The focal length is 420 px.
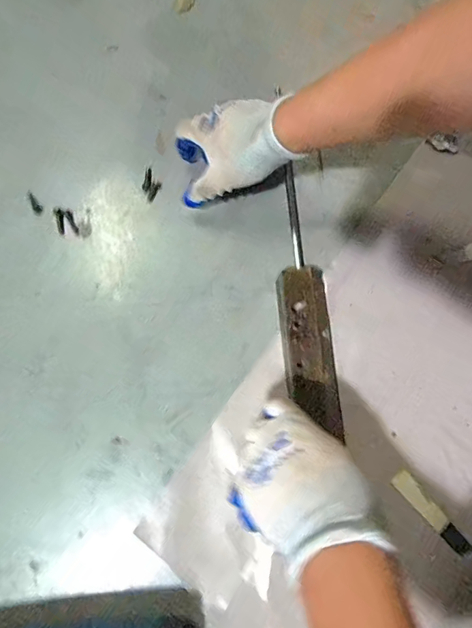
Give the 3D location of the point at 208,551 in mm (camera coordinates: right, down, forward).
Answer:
(-29, 245, 428)

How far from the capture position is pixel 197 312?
481 millimetres

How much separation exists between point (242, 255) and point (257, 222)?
0.043 meters

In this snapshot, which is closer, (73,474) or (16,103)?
(73,474)

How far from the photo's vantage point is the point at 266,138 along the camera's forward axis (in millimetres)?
377

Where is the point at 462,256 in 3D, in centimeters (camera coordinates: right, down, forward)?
(27.5, -7.0, 50.5)

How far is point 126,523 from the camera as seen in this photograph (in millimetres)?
430

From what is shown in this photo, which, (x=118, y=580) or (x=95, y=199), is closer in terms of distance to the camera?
(x=118, y=580)

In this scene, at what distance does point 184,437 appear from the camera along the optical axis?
0.455 metres

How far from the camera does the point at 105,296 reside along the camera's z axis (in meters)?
0.482

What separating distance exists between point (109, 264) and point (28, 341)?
0.411ft

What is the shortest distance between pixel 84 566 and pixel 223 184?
416mm

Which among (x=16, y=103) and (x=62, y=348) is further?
(x=16, y=103)

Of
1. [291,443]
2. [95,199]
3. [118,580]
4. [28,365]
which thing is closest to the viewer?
[291,443]

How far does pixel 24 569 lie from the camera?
416 mm

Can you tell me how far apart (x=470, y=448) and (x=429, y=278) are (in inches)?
7.74

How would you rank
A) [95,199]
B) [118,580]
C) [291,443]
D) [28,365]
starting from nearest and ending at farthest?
[291,443], [118,580], [28,365], [95,199]

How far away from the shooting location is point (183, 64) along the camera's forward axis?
21.61 inches

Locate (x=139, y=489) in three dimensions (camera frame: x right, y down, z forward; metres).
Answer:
(-0.102, 0.186, 0.440)

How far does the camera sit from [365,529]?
0.861 ft

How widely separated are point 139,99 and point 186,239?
208 millimetres

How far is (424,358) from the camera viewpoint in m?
0.478

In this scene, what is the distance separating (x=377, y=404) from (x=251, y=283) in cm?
19.7
